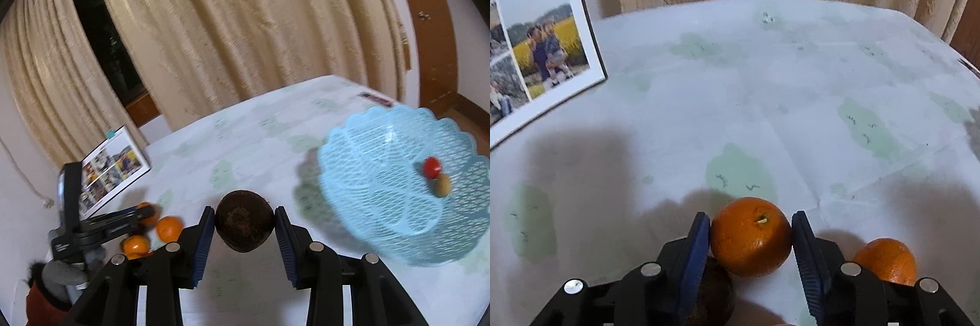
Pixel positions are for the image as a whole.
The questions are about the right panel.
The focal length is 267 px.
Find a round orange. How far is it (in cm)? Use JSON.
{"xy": [750, 239], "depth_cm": 10.9}
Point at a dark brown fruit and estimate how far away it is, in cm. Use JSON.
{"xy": [709, 306], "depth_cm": 10.1}
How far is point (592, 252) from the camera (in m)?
0.130
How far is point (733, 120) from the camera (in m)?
0.207
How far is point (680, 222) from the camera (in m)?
0.150
